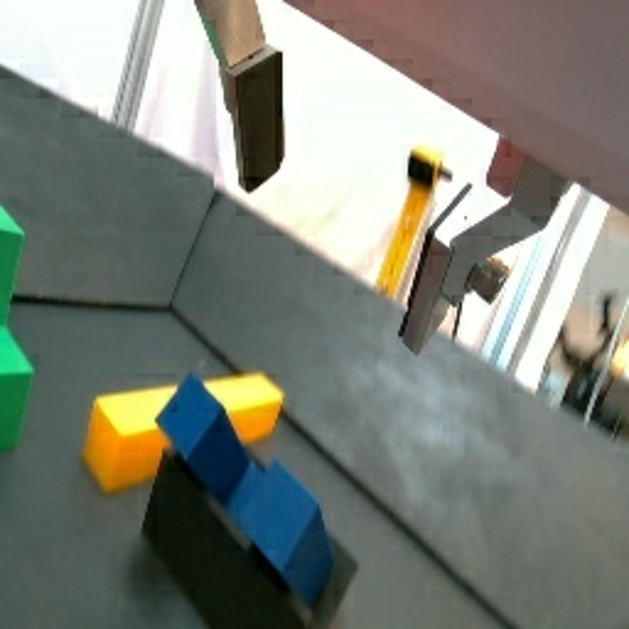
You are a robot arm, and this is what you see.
Relative to the camera, the dark box at column 212, row 554 sits at a depth of two hundred twenty-three millimetres.
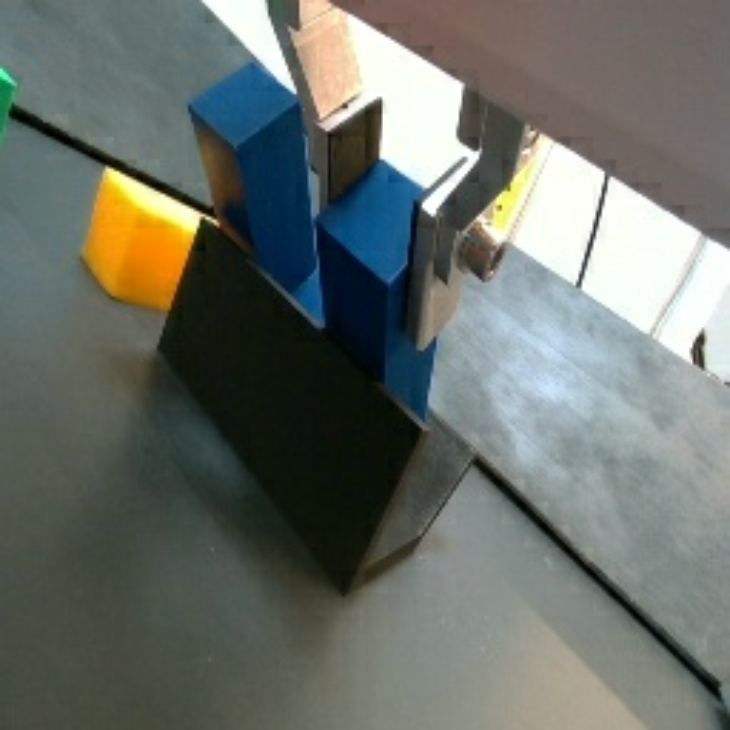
Relative to the camera, the point at column 283, row 229 sits at a depth of one hundred eighty-three millimetres.
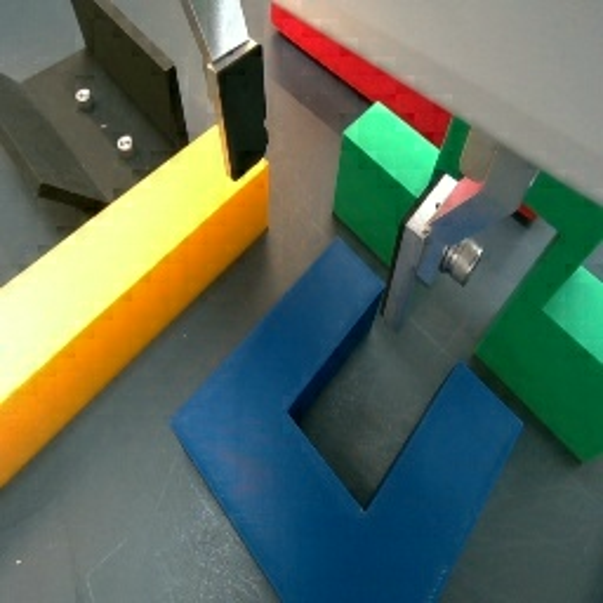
Relative to the camera, the green block at column 406, row 184 sits at a depth of one hundred seventy-six millimetres.
